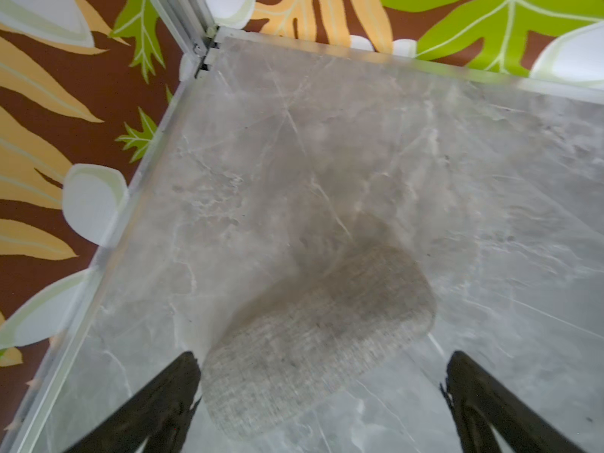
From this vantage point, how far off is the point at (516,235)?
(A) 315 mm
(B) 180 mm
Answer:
(B) 180 mm
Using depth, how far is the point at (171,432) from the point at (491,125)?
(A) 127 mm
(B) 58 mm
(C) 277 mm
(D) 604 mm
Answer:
(C) 277 mm
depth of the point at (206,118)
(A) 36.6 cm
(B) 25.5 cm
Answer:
(B) 25.5 cm
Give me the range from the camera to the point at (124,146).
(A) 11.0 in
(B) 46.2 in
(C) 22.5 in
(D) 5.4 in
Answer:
(A) 11.0 in
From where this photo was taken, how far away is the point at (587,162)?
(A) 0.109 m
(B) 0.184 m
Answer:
(B) 0.184 m
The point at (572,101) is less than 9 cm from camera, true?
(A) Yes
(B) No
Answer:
(B) No
